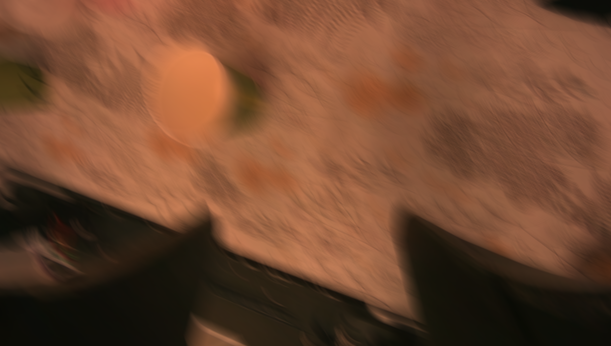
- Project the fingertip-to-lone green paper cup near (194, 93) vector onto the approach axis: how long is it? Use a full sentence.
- For the fingertips to be even with the lone green paper cup near (194, 93), the arm must advance 20.0 cm.
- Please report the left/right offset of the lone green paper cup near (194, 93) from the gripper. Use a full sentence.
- The lateral move that lines the hand up with the lone green paper cup near (194, 93) is 12.1 cm left.
